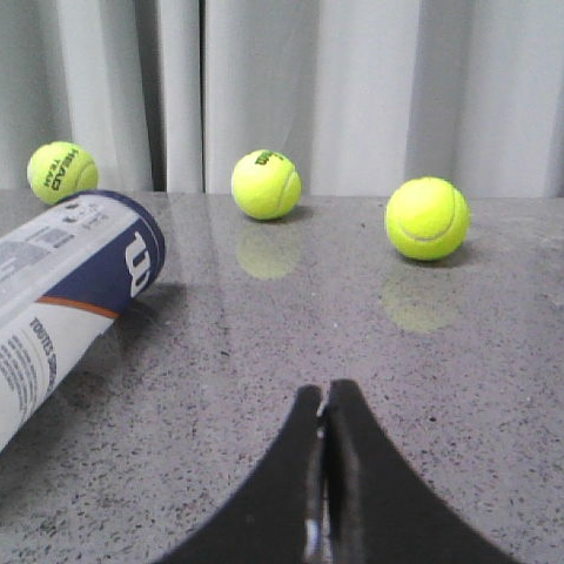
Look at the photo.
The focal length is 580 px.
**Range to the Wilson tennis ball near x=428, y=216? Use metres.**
That's 0.444 m.

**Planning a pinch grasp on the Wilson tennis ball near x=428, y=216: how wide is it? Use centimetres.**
That'd be about 6.6 cm.

